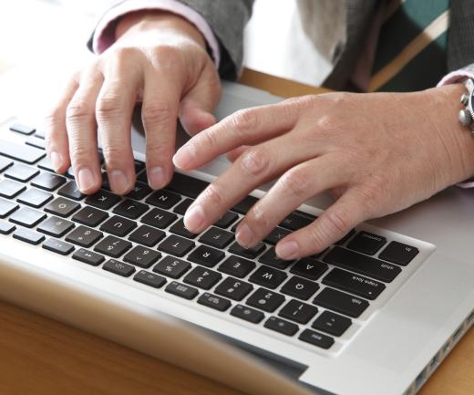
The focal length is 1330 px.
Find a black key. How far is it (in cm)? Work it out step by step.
Location: (362, 264)
Endpoints: (327, 254), (397, 275)
Apparent size = √((397 − 327)² + (275 − 254)²) = 73 px
Physical size ≈ 3.8 cm
Distance = focal length × physical size ÷ apparent size = 1330 × 3.8 ÷ 73 = 69.2 cm
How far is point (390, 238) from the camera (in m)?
0.71
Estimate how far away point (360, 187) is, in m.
0.73
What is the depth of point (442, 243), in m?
0.71
